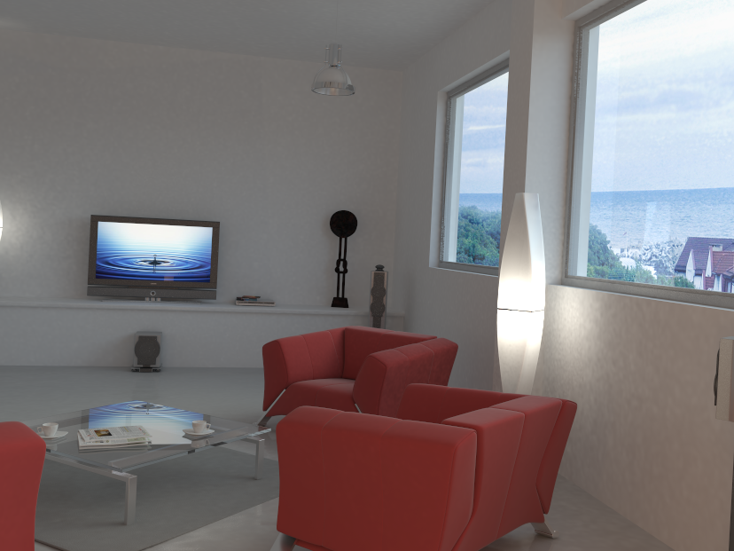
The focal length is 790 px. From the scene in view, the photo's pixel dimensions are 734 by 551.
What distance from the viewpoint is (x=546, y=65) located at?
524 centimetres

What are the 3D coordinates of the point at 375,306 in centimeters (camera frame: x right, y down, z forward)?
(9, 33, 853)

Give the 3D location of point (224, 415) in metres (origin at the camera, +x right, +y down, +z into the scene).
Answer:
(-1.12, 1.10, 6.29)

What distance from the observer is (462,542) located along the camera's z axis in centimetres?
315

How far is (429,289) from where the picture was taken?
8.00 m

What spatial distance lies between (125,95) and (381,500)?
688 centimetres

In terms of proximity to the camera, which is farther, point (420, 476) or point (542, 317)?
point (542, 317)

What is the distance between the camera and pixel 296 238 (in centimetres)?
926

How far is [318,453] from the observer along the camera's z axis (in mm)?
3326

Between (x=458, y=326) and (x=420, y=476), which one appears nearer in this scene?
(x=420, y=476)

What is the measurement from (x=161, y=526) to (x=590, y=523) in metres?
2.19

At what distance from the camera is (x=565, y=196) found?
5316mm

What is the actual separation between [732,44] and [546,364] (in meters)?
2.40

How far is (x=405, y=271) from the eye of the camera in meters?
8.94

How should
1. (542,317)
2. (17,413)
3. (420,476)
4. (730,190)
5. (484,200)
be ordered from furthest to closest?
(484,200), (17,413), (542,317), (730,190), (420,476)

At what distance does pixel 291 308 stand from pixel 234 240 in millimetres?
1086

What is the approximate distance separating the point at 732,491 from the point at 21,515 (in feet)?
9.02

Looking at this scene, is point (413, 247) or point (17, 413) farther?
point (413, 247)

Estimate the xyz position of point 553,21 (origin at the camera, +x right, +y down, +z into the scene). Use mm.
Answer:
(1263, -1717, 5230)

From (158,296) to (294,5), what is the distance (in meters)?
3.57

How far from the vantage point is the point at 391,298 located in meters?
9.54

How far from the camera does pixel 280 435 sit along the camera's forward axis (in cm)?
344

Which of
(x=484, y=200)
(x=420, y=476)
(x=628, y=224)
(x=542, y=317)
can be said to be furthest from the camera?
(x=484, y=200)
